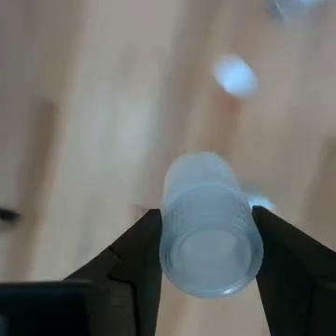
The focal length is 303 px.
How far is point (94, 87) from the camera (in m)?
0.305
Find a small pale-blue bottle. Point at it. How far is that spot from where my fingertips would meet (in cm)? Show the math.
Where the fingertips would meet: at (202, 224), depth ≈ 11.0 cm
Small pale-blue bottle: at (208, 229), depth ≈ 8.7 cm
Forward = object depth − fingertip depth = 8.7 − 11.0 = -2.3 cm
Right of the fingertips ≈ 0.0 cm
Down from the fingertips ≈ -0.2 cm
Distance = √(forward² + right² + down²) = √((-2.3)² + 0.0² + (-0.2)²) = 2.3 cm
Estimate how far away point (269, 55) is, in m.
0.292
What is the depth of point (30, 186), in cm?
32.0
